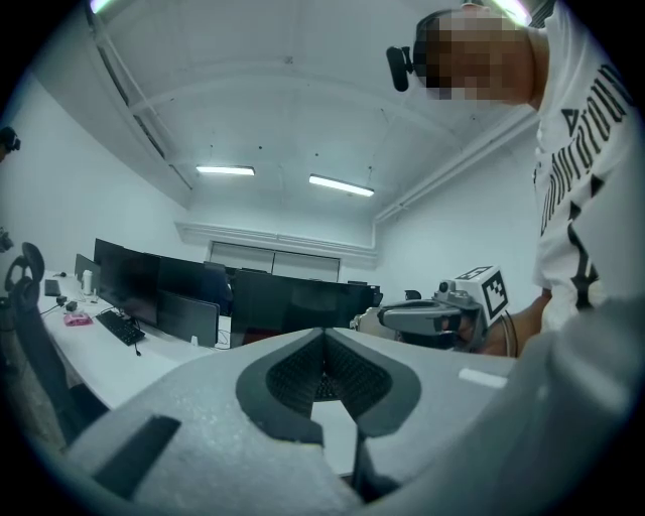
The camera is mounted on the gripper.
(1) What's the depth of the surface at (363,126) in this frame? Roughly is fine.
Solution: about 1.9 meters
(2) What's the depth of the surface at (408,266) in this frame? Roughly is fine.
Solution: about 2.9 meters
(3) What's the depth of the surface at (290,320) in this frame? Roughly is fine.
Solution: about 0.6 meters
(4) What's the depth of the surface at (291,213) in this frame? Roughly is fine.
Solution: about 3.8 meters
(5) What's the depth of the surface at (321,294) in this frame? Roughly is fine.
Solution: about 0.6 meters
